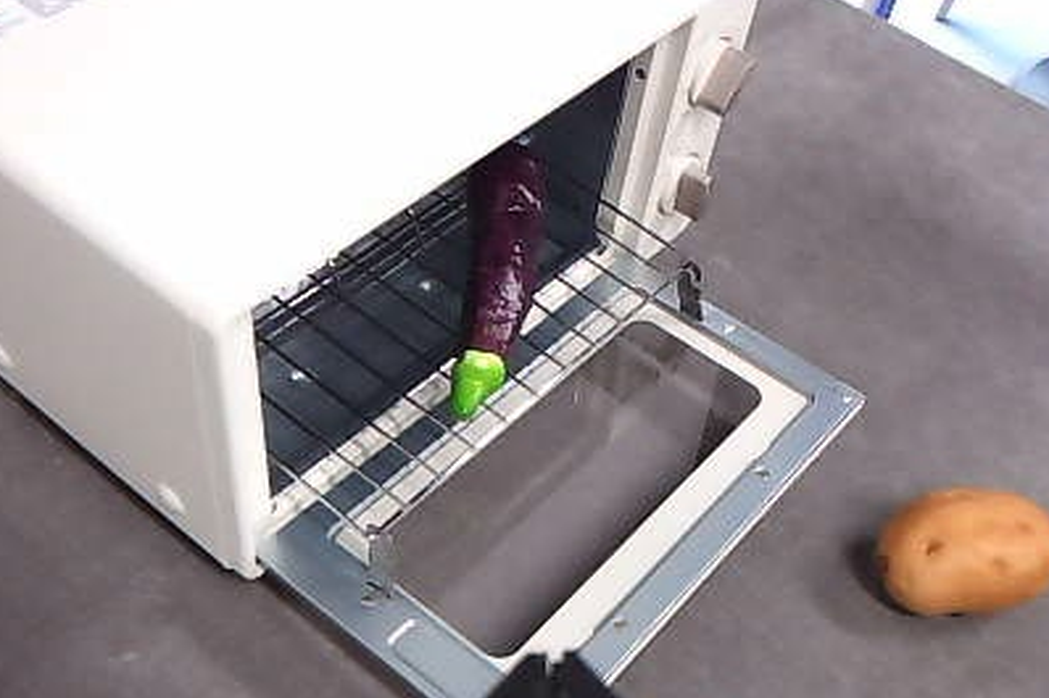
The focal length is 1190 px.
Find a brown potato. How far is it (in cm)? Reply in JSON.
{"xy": [971, 549], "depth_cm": 58.3}
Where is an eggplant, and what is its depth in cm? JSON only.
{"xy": [499, 275], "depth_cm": 56.8}
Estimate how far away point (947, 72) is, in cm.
92.7
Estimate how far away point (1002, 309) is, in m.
0.769
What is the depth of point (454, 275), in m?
0.699
